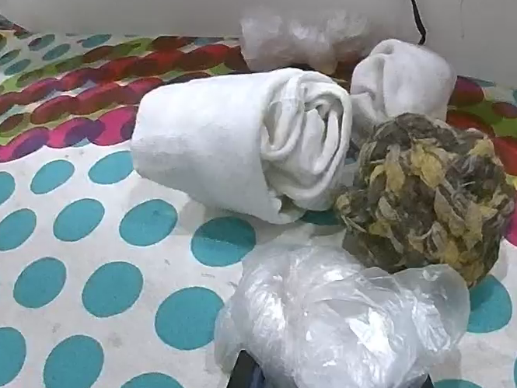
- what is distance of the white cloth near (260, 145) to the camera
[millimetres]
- 136 mm
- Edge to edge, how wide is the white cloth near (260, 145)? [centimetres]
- 4.5 cm
